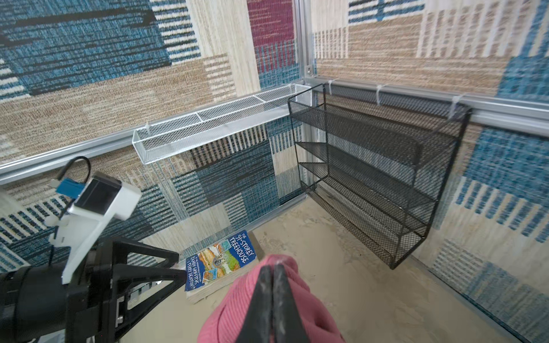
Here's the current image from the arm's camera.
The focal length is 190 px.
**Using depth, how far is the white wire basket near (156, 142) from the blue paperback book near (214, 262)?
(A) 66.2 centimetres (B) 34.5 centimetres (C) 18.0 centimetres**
B

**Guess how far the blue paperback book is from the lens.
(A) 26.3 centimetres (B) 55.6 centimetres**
B

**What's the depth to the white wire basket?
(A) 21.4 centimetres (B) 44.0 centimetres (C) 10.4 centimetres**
B

